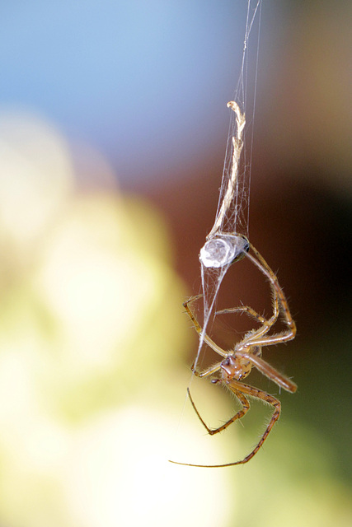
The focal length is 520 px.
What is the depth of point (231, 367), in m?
0.06
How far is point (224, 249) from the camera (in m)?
0.05
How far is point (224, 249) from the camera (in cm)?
5.0
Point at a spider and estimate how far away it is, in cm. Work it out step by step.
Location: (249, 356)
Edges: (227, 465), (264, 259)
Apparent span = √((264 − 227)² + (465 − 259)²) = 209 px
Real span ≈ 2.3 cm
Depth = focal length × real span ÷ apparent span = 520 × 2.3 ÷ 209 = 5.7 cm
